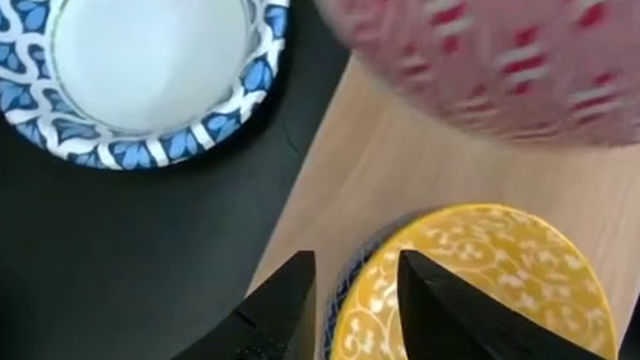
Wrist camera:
### farther from camera: the surface at column 285, row 218 or the surface at column 111, row 178?
the surface at column 111, row 178

### Which is the more distant of the surface at column 307, row 218 and the surface at column 105, row 240?
the surface at column 105, row 240

### Out of the surface at column 620, row 260 and the surface at column 34, row 234, which is closer in?
the surface at column 620, row 260

### How far is the flat light-brown wooden shelf located at column 501, row 166 from the surface at column 105, row 240?
24.4 centimetres

### Estimate the distance from the camera to the flat light-brown wooden shelf located at column 501, row 166.
26.6 centimetres

### please estimate depth for the surface at column 326, row 147
26.8 centimetres

